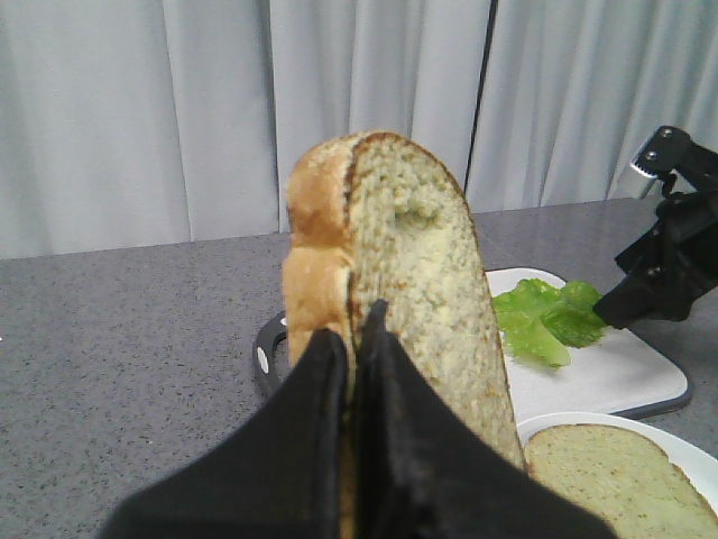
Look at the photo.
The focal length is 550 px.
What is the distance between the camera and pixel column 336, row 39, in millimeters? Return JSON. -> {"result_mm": 688}
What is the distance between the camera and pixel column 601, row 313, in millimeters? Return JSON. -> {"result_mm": 489}
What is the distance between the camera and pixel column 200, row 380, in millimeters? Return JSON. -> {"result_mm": 470}
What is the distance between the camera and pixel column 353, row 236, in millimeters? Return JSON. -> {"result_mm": 132}
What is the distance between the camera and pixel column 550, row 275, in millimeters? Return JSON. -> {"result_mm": 654}
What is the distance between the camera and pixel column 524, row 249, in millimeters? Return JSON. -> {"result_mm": 729}
